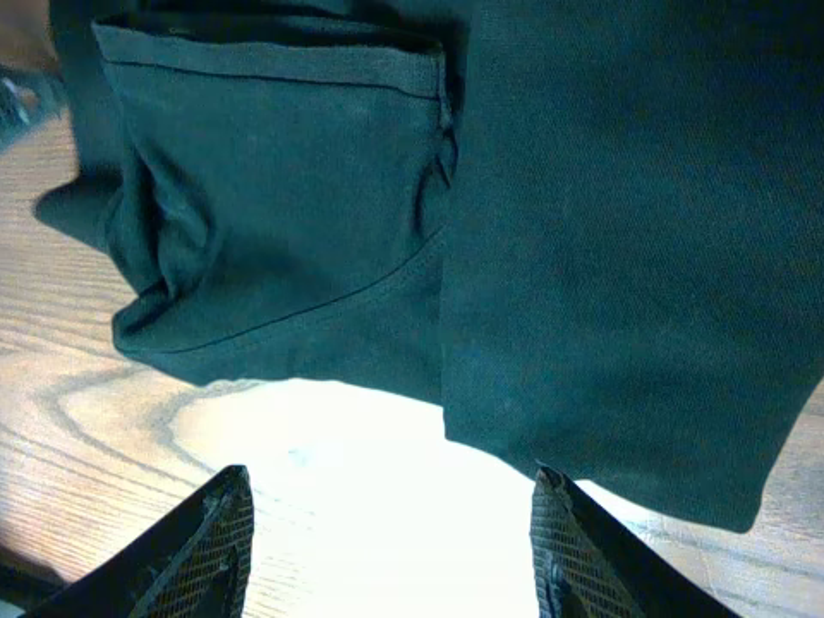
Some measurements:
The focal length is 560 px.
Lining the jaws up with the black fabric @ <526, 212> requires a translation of 1.7 in right and 0.9 in up.
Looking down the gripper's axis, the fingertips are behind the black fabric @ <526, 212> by 4.1 in.
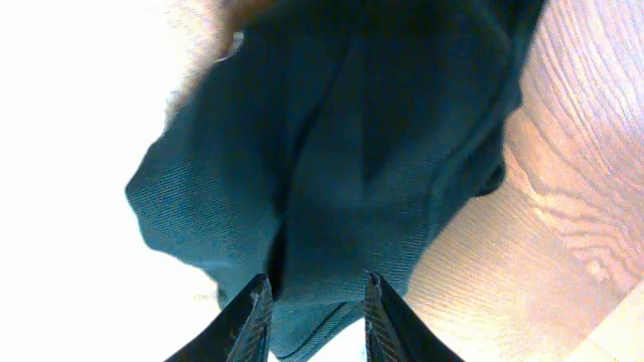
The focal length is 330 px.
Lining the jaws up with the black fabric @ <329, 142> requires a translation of 0.2 in right and 1.0 in up.
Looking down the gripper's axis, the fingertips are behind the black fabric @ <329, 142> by 2.8 in.
